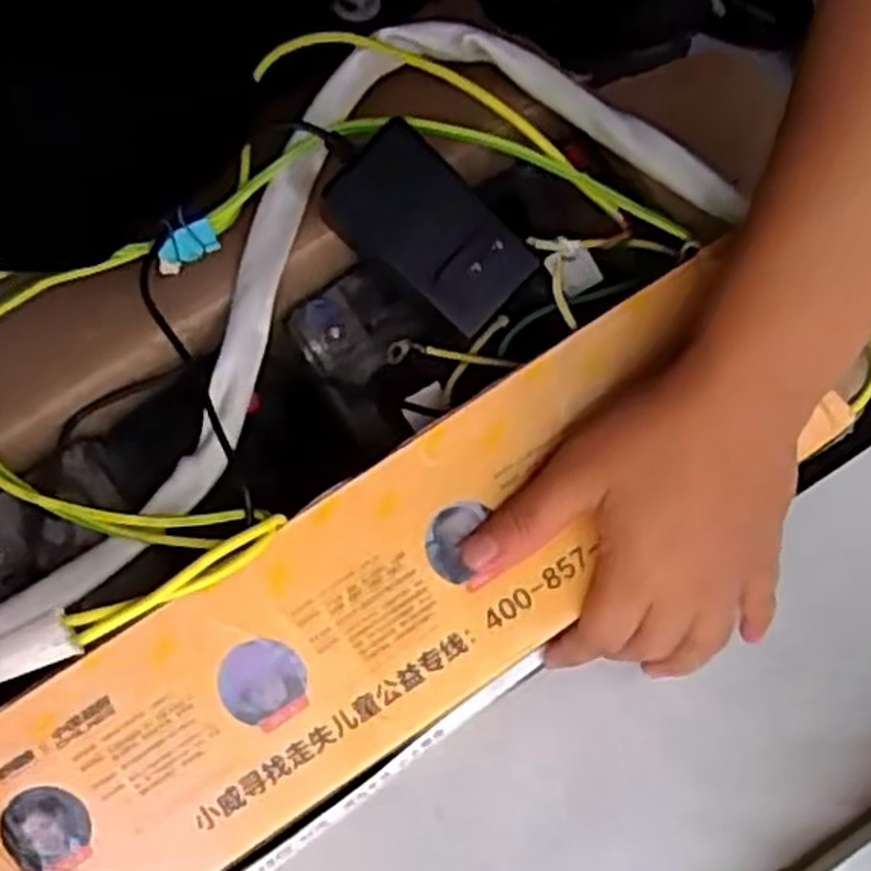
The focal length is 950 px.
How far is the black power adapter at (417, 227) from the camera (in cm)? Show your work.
Edges: (348, 155), (499, 312)
Actual size ≈ 9.0 cm
Size in pixels = √((499 - 348)² + (312 - 155)²) = 218 px
Distance = focal length · actual size / size in pixels = 950 · 9.0 / 218 = 39.2 cm
